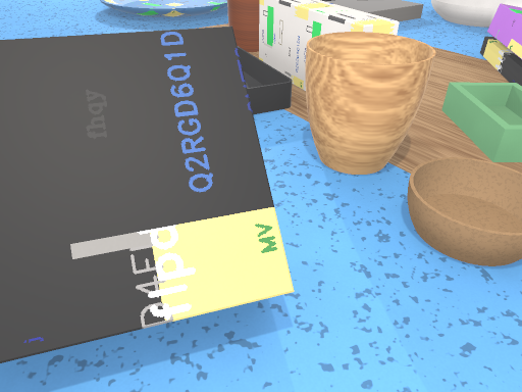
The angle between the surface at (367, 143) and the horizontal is 76 deg.
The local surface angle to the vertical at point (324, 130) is 13 deg.
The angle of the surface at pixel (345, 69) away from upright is 1 deg.
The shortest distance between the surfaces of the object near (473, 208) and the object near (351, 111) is 1.9cm.
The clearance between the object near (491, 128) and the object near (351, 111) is 4.9cm.
